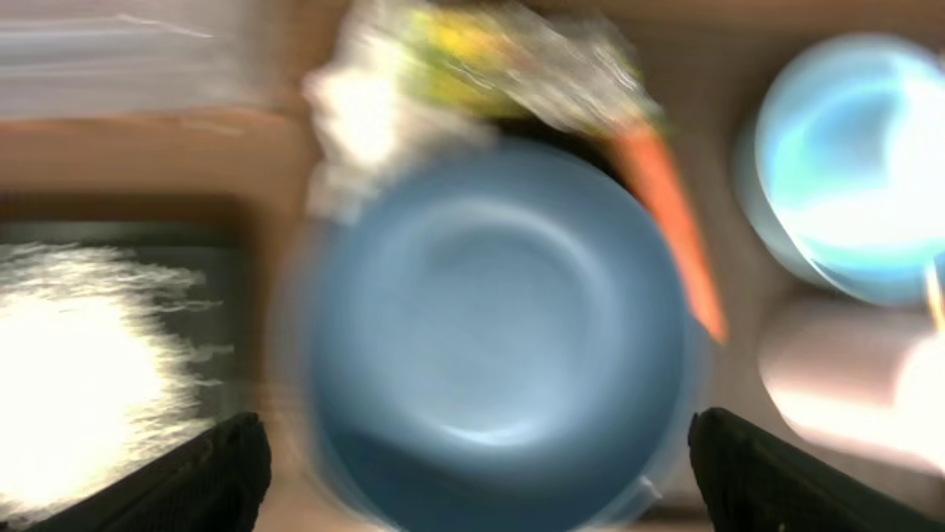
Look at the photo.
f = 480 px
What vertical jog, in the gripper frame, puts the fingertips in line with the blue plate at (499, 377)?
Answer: down: 10.5 cm
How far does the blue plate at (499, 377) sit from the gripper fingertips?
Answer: ~18.2 cm
